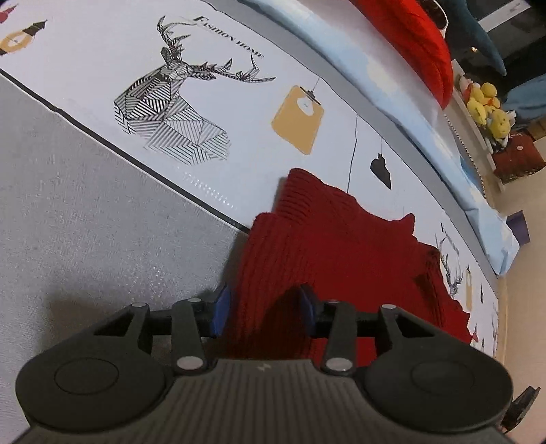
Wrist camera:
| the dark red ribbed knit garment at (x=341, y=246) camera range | 236 millimetres |
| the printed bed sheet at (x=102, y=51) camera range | 186 millimetres |
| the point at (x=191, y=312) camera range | 93 millimetres |
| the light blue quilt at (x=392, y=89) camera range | 530 millimetres |
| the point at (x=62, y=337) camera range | 120 millimetres |
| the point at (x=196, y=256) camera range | 191 millimetres |
